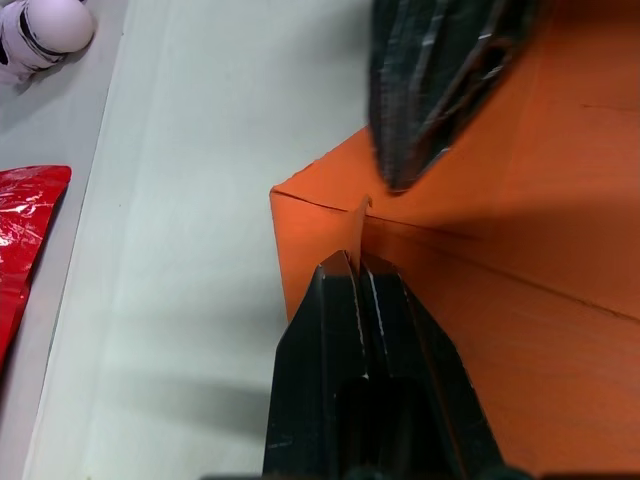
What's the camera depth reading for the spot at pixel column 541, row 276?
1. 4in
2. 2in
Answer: 1.
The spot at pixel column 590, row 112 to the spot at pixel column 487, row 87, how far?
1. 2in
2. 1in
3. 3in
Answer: 2.
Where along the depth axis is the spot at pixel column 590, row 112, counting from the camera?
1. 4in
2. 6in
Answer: 1.
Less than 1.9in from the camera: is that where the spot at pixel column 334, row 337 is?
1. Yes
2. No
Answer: 2.
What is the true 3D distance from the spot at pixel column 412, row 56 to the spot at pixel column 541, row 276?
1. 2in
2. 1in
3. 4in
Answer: 1.
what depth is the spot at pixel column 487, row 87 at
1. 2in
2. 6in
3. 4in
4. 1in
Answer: 3.
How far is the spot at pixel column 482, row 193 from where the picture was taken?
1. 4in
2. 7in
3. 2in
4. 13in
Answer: 1.
